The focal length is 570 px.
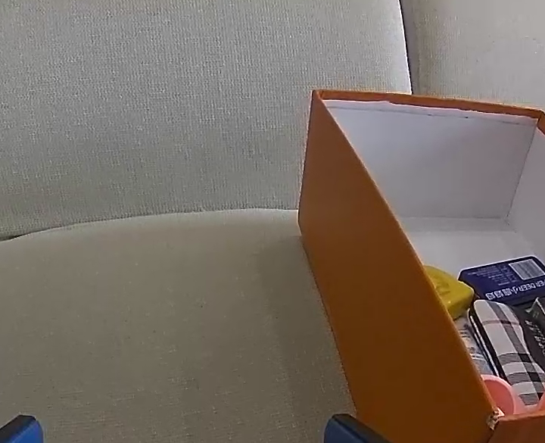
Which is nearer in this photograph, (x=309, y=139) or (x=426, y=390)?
(x=426, y=390)

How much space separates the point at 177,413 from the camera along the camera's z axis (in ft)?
0.997

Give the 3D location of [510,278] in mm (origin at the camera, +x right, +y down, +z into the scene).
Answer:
(172, 35, 377)

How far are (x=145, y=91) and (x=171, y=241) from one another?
0.442 feet

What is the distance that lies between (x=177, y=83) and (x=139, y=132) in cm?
5.4

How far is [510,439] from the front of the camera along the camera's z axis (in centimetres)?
17.5

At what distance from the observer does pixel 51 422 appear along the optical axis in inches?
11.46

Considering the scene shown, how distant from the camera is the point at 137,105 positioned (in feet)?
1.554

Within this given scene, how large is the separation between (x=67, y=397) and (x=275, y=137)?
299mm

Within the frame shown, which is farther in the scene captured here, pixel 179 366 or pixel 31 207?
pixel 31 207

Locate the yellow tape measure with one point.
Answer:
[450, 288]

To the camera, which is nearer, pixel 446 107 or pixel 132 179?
pixel 446 107

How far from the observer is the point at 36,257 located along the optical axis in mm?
431

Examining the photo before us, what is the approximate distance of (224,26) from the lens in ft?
1.585

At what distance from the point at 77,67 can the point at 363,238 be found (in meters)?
0.302

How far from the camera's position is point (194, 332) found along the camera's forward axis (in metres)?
0.364

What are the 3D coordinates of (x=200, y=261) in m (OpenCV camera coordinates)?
(-0.055, 0.031, 0.432)

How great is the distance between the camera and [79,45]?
1.490ft
